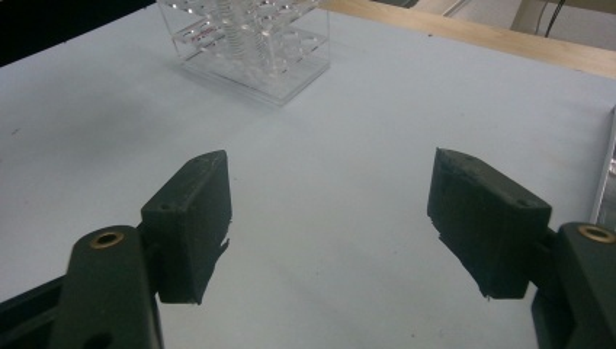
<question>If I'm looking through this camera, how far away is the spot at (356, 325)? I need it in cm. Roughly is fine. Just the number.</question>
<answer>17</answer>
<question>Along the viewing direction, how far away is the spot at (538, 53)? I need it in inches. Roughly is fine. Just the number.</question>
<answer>14</answer>
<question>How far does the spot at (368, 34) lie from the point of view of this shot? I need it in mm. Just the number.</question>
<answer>376</answer>
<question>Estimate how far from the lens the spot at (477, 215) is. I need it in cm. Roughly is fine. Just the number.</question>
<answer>8</answer>
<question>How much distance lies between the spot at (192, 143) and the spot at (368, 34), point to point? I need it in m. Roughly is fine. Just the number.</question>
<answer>0.25</answer>
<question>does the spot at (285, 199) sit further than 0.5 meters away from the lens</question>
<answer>No.</answer>
